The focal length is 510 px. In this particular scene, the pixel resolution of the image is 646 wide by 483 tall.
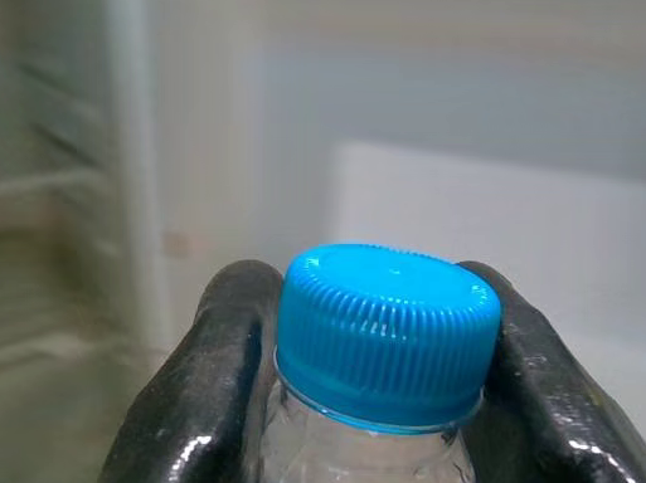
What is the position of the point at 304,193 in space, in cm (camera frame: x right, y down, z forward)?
(-1.2, -2.9, 30.4)

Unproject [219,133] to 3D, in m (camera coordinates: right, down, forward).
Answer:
(-0.063, -0.065, 0.303)

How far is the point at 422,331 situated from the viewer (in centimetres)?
6.0

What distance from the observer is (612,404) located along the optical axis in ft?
0.207

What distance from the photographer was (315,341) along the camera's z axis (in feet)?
0.210

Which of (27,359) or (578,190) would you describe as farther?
(27,359)

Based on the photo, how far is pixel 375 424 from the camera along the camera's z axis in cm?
6.3

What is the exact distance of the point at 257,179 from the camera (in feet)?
1.008

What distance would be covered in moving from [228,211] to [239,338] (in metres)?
0.262

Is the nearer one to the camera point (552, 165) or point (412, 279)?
point (412, 279)

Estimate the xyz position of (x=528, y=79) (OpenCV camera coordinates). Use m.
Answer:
(0.097, -0.076, 0.239)

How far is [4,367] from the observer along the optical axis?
44.5 centimetres

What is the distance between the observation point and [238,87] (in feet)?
0.931

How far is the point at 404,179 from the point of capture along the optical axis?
282 millimetres

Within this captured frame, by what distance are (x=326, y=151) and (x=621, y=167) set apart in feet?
0.494

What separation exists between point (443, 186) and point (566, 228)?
0.217 ft

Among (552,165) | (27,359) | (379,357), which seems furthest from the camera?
(27,359)

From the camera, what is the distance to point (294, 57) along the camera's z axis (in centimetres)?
27.2

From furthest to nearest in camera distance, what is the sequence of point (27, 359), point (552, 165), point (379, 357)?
point (27, 359) → point (552, 165) → point (379, 357)

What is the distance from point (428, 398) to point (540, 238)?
0.230 m

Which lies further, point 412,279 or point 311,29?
point 311,29

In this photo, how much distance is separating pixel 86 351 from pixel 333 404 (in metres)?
0.494

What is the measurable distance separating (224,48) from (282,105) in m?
0.044
